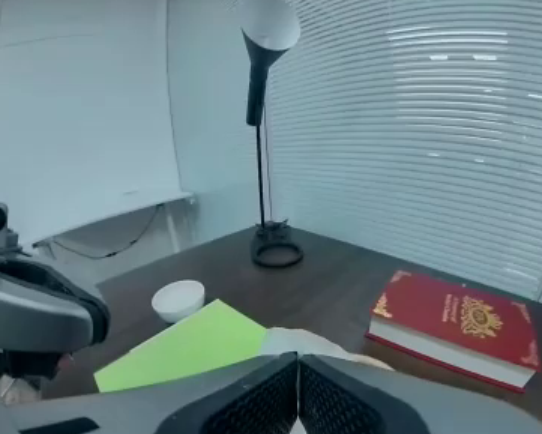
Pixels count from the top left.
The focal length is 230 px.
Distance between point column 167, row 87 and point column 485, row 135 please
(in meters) ~1.938 metres.
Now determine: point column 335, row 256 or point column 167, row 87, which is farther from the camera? Point column 167, row 87.
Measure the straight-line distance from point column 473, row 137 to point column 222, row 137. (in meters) ~1.110 metres.
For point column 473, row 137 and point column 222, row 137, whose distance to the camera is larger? Point column 222, row 137.
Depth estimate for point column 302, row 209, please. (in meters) ~0.903 metres.
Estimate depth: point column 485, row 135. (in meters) ~0.399 metres.
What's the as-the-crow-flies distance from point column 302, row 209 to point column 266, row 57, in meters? ~0.566 metres.
